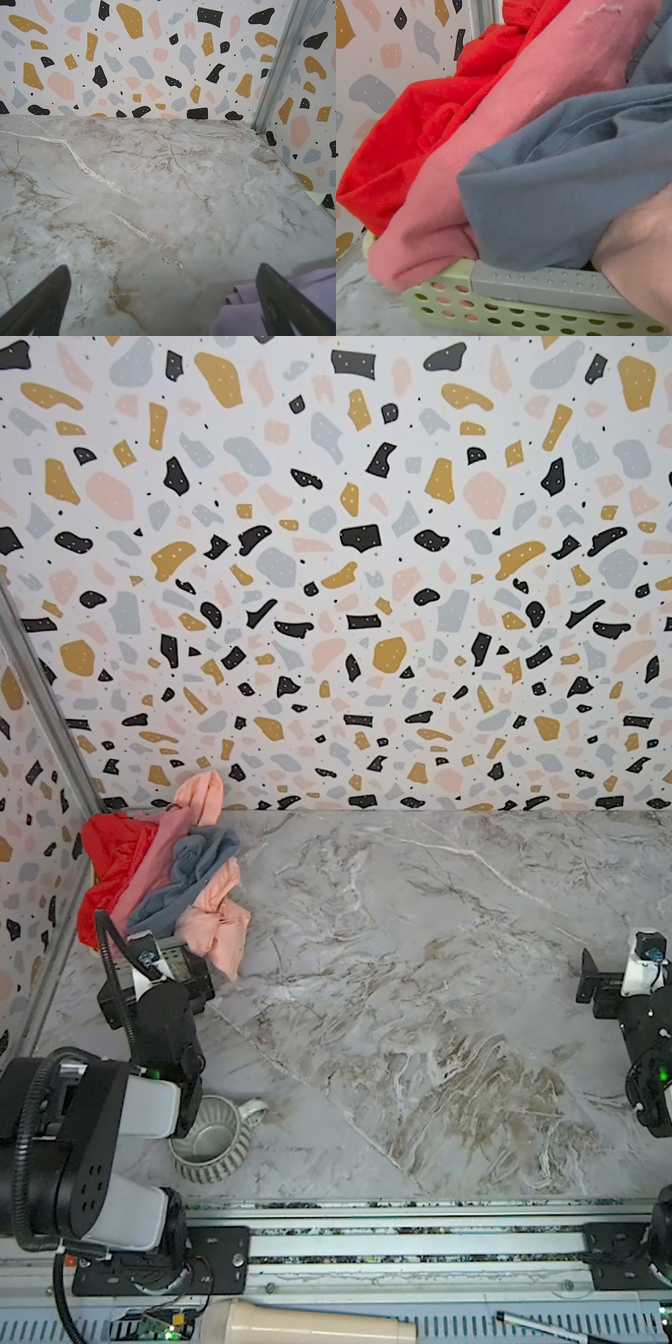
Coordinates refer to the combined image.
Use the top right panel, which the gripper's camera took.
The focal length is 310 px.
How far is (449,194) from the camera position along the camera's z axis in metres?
0.137

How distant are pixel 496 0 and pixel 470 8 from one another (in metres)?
0.040

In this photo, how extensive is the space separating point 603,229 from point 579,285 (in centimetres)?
2.5

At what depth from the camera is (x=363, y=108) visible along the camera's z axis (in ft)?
1.104

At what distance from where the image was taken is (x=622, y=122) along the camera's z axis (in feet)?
0.411

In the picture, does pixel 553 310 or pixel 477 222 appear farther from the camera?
pixel 553 310

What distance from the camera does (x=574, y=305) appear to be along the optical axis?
14.1 cm

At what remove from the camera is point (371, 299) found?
0.233 m

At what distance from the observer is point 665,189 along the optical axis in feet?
0.432

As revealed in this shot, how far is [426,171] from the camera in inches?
5.68

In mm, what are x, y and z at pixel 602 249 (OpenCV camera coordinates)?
(45, 35, 143)

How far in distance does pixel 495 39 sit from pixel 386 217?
11.6cm

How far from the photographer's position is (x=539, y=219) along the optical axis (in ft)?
0.381

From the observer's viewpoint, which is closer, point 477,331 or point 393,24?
point 477,331

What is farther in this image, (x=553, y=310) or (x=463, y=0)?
(x=463, y=0)

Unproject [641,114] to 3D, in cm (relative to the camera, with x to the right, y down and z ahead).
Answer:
(5.7, -2.0, 13.4)
